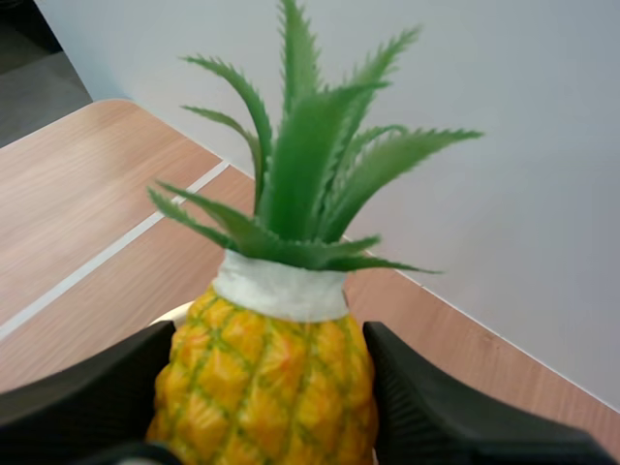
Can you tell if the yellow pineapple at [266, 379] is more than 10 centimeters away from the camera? No
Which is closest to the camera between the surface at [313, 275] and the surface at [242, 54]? Going with the surface at [313, 275].
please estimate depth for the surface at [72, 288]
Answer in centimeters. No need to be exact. Close to 35 centimeters.
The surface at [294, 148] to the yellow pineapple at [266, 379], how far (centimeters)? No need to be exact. I'd say 5 centimeters.
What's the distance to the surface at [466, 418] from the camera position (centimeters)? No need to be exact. I'd estimate 6 centimeters.
